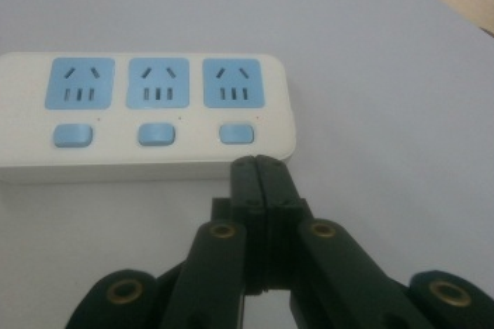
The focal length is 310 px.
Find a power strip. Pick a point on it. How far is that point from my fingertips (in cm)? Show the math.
Where the fingertips would meet: pixel (252, 178), depth ≈ 11.2 cm
Power strip: pixel (91, 117), depth ≈ 16.0 cm
Ahead = object depth − fingertip depth = 16.0 − 11.2 = 4.8 cm
Right of the fingertips ≈ -8.0 cm
Down from the fingertips ≈ -2.9 cm
Distance = √(ahead² + right² + down²) = √(4.8² + (-8.0)² + (-2.9)²) = 9.8 cm
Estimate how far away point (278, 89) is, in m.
0.178
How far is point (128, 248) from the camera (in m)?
0.165
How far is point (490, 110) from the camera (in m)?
0.221
